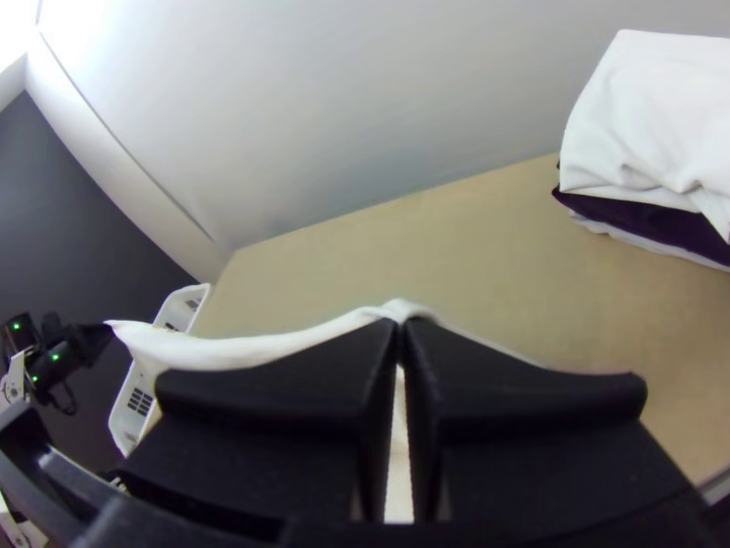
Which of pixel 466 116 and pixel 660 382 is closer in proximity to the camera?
pixel 660 382

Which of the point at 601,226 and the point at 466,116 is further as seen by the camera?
the point at 466,116

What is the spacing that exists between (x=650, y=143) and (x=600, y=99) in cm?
7.3

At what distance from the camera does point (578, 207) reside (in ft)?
0.952

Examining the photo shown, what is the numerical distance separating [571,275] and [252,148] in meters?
0.763

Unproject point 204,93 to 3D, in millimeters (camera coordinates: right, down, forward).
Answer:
(-402, -416, 695)

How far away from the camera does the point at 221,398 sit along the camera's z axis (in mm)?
41

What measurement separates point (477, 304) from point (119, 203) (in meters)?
1.729

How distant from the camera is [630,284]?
262mm

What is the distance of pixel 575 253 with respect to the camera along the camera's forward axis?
32.4cm

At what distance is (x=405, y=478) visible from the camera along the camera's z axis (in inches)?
11.51

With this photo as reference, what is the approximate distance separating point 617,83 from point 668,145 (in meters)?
0.087

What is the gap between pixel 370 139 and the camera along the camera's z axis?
67.2cm

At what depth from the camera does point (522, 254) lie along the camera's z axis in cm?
37.0

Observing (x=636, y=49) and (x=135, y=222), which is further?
(x=135, y=222)

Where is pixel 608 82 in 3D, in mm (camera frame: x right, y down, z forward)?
(227, -175, 230)

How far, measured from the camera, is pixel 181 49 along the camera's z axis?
59.8cm

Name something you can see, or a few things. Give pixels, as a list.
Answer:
- t-shirt [221, 350]
